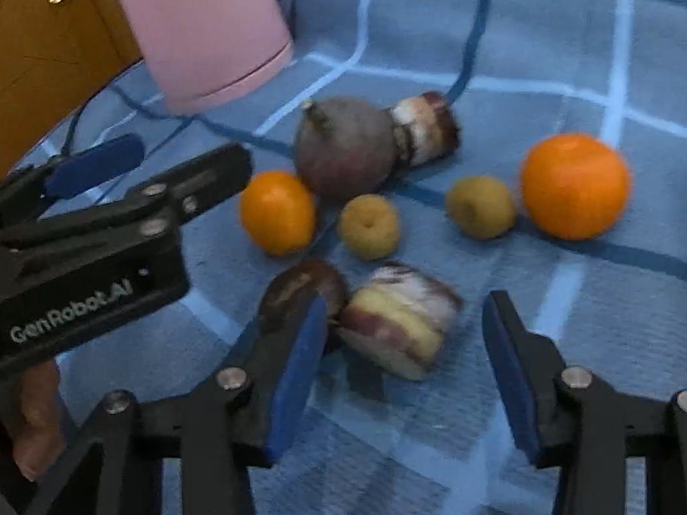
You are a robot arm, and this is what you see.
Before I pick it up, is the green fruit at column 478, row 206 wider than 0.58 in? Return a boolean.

True

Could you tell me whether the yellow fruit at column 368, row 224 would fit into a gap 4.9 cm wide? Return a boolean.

True

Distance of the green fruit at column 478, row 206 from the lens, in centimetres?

15.6

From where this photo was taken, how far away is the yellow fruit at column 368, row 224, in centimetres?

16.1

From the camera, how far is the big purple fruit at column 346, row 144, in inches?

6.7

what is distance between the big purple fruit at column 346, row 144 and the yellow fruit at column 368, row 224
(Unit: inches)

1.4

